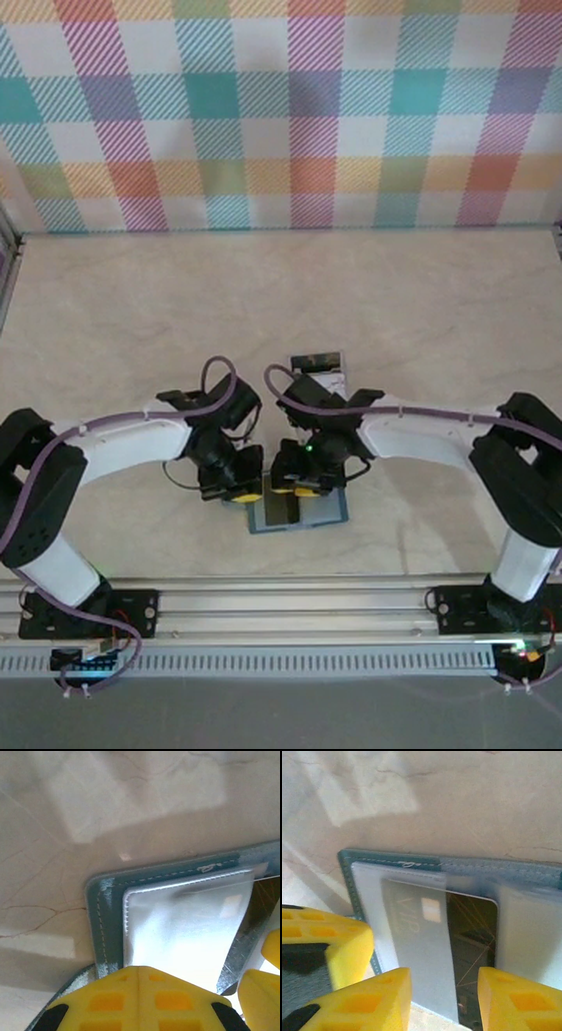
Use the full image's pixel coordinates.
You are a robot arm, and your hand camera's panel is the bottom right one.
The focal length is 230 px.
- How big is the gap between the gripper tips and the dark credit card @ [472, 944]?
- Approx. 0.02 m.
